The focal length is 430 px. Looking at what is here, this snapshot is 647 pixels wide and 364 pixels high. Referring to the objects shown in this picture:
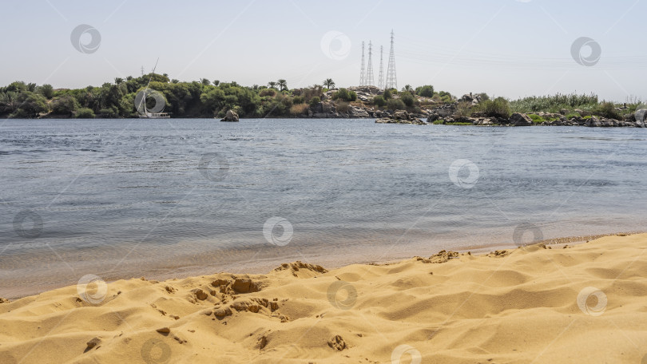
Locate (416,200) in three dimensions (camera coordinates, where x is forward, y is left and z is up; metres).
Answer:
(11.29, -2.42, -0.49)

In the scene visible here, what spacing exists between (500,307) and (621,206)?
8.60 m

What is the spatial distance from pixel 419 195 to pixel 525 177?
5.65 metres

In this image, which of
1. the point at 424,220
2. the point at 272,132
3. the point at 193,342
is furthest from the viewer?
the point at 272,132

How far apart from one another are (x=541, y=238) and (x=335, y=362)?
600 centimetres

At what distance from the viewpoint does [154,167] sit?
1820cm

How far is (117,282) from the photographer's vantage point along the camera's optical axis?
202 inches

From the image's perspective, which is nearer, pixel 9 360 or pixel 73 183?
pixel 9 360

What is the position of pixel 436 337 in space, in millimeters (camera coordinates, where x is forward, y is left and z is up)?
(3494, -908, -1248)

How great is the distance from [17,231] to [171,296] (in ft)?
17.8

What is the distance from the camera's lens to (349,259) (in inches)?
264

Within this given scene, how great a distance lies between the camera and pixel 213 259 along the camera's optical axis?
6.72 metres

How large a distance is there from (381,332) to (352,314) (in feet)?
1.37

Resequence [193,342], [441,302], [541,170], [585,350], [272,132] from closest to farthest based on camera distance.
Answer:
[585,350]
[193,342]
[441,302]
[541,170]
[272,132]

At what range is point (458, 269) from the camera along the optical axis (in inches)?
207

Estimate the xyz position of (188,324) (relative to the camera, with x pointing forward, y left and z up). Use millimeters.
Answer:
(3818, 1182, -1252)

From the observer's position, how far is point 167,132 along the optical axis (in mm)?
48750

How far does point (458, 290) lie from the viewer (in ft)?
14.4

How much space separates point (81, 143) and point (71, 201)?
73.7 ft

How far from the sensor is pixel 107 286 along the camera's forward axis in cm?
498

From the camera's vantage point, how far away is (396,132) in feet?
153

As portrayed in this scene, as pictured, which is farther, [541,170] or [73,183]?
[541,170]

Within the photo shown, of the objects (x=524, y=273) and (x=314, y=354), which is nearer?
(x=314, y=354)
